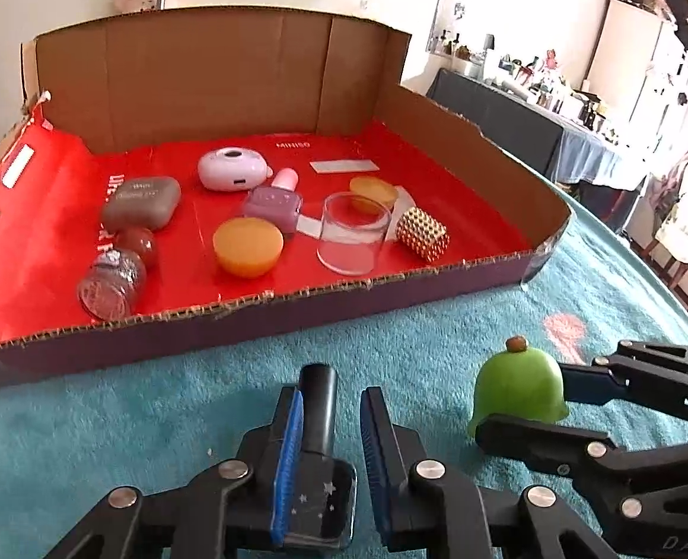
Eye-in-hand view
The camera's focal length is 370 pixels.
Question: In this image, which is closer: the point at (616,409) or the point at (606,520)?
[a] the point at (616,409)
[b] the point at (606,520)
Answer: b

Question: what is distance of the point at (359,532) to the camera
[a] 11 cm
[b] 6 cm
Answer: a

Question: Which of the point at (101,53) or the point at (522,438) is the shorter distance from the camera?
[a] the point at (101,53)
[b] the point at (522,438)
Answer: b

Question: camera-to-point at (459,87) minus camera-to-point at (466,206)?
[a] 102 cm
[b] 50 cm
[c] 72 cm
[d] 145 cm
Answer: a

Question: What's the as-the-crow-flies distance from the point at (466,206) to the point at (101,53)?
[a] 35 cm
[b] 163 cm
[c] 75 cm
[d] 355 cm
Answer: a

